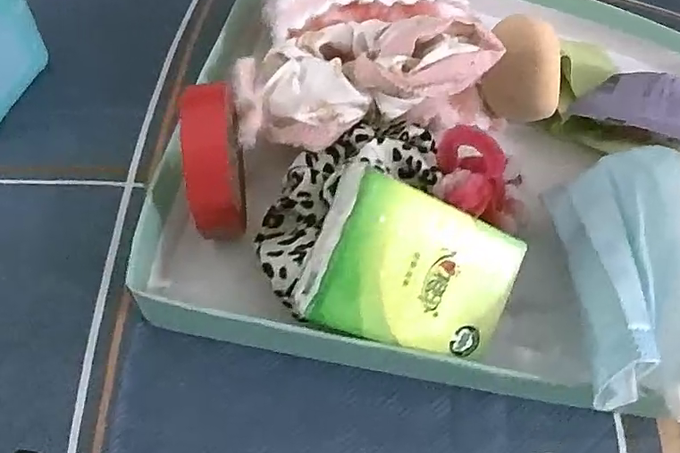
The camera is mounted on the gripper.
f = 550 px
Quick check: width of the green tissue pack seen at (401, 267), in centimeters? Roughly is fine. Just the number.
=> 5
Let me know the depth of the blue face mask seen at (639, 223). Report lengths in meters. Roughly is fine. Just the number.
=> 0.16
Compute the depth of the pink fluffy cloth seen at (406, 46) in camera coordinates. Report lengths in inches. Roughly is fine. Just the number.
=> 7
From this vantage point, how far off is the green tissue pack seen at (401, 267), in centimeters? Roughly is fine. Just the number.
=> 15
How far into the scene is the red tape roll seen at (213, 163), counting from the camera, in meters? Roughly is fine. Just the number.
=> 0.17
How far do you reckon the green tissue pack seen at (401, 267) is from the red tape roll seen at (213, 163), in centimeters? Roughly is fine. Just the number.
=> 7
